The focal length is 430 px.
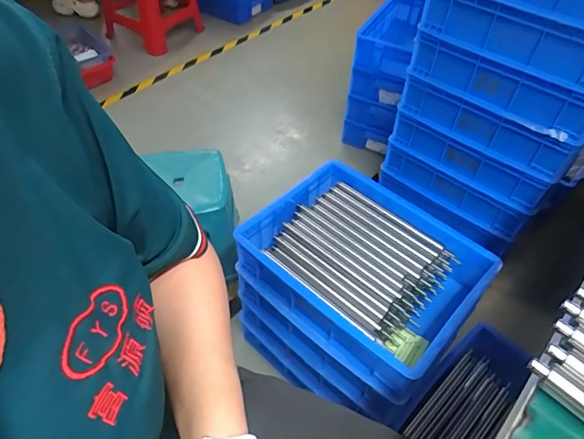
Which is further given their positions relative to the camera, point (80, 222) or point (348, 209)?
point (348, 209)

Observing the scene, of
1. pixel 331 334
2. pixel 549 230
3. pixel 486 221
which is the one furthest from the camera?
pixel 549 230

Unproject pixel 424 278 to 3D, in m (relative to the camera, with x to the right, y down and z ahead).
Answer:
(0.245, 0.108, 0.798)

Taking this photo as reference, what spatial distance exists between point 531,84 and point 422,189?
1.301 ft

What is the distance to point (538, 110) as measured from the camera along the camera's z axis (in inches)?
33.34

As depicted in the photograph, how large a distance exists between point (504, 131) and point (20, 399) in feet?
3.156

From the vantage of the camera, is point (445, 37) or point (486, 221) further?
point (486, 221)

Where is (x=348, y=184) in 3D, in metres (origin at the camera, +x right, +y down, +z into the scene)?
(0.120, -0.076, 0.925)

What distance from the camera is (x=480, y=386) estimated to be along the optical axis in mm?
953

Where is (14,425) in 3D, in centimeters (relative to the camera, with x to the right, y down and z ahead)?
(-11.9, 8.8, 18.6)

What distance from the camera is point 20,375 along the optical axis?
7.33 inches

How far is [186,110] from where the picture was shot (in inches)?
74.33

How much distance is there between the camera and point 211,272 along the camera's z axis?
360mm

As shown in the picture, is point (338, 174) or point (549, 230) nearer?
point (338, 174)

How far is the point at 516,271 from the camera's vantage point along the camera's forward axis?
122.9 cm

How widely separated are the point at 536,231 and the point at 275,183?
809mm

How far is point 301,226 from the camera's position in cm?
85.2

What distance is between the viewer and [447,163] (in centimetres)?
107.6

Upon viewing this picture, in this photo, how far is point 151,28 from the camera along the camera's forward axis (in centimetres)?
193.1

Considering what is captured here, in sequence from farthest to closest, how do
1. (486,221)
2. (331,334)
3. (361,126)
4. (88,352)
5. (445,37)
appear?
(361,126) → (486,221) → (445,37) → (331,334) → (88,352)

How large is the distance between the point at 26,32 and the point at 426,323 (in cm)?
79.6

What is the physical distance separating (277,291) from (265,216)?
0.152m

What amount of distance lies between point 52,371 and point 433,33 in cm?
93.8
